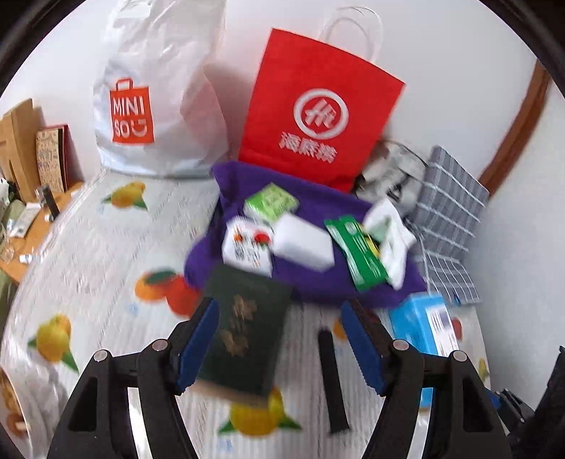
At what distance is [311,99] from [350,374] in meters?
0.39

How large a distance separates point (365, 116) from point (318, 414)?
42.1cm

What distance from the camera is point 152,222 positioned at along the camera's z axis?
27.0 cm

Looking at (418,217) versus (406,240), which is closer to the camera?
(406,240)

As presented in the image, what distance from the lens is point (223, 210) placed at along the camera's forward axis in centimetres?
29.7

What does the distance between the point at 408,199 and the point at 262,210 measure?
31.2 cm

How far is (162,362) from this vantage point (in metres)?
0.06

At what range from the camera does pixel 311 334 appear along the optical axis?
9.39 inches

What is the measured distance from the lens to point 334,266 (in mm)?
301

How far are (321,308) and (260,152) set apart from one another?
0.28 metres

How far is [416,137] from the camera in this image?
1.461 feet

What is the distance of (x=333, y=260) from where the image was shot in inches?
11.22

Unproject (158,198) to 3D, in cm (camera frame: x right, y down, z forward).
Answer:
(-19.1, -5.0, 29.9)

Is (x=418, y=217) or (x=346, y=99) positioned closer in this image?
(x=346, y=99)

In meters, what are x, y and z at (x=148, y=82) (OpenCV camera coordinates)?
(-0.163, -0.185, 0.189)

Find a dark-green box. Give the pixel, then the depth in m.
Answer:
(244, 329), 0.161 m

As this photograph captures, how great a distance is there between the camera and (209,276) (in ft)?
0.61

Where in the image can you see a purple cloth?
[312, 278]

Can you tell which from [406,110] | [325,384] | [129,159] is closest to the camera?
[325,384]
